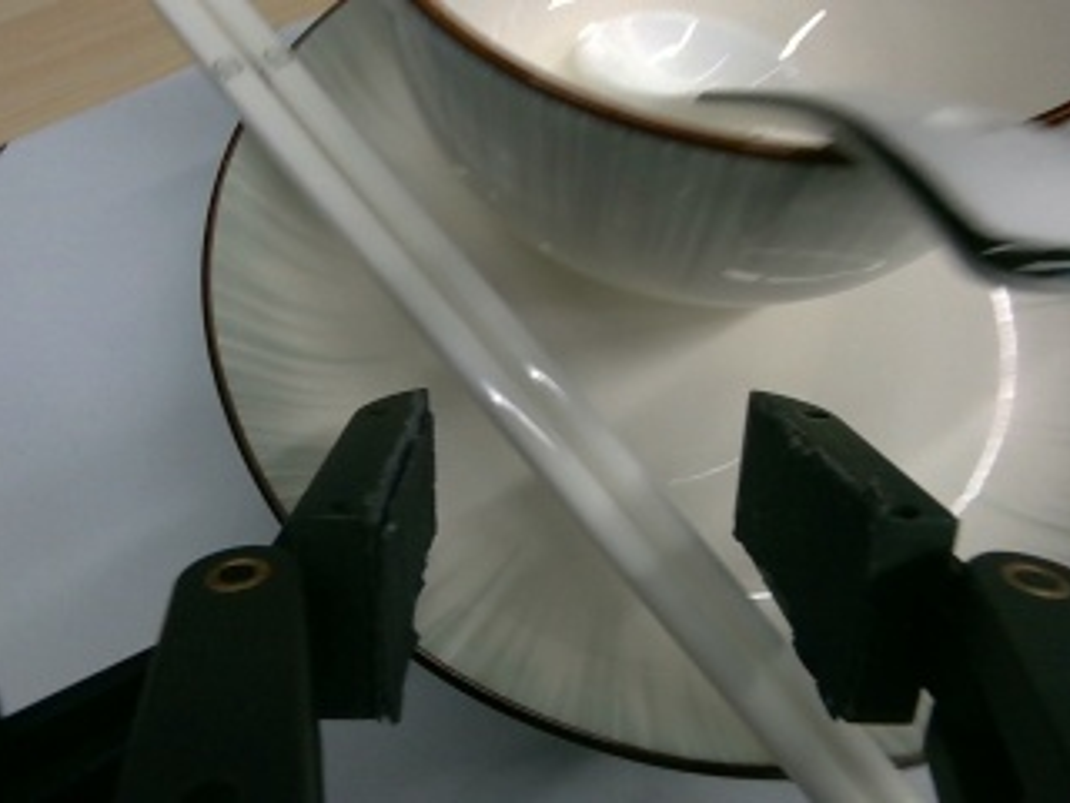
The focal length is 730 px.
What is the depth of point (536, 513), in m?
0.130
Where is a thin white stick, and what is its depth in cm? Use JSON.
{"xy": [553, 426], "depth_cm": 9.7}
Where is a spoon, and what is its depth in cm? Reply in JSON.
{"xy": [1034, 205], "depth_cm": 5.5}
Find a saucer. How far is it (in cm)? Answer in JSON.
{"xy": [1044, 396], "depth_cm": 13.9}
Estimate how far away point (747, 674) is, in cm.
8.5
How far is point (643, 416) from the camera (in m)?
0.140
